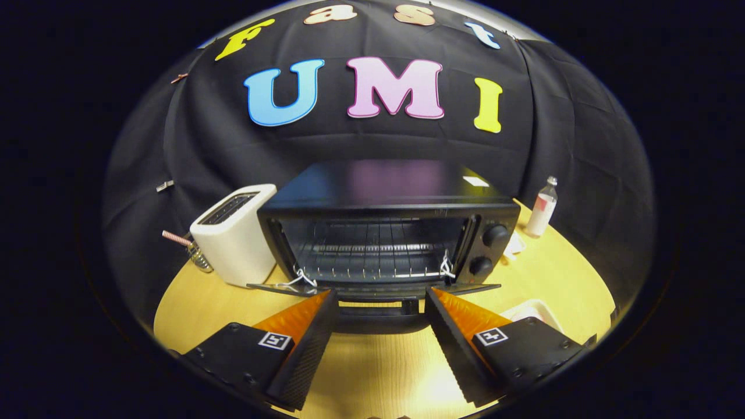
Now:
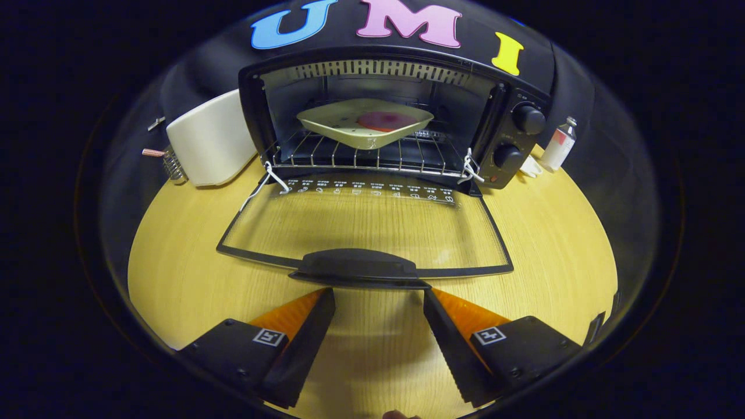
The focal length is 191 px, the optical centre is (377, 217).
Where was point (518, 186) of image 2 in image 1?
[501, 269]
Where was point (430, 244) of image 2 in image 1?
[424, 338]
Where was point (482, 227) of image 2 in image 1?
hidden
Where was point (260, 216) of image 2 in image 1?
hidden
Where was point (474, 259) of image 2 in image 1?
hidden
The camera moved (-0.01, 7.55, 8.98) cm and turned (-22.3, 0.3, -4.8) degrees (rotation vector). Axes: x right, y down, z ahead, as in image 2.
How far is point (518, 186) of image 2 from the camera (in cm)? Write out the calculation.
Same point in image 1: (501, 269)
Lens distortion: too large to triangulate
Estimated depth ≈ 26.4 cm
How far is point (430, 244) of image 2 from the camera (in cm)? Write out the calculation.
Same point in image 1: (424, 338)
Lens distortion: too large to triangulate
Estimated depth ≈ 18.2 cm
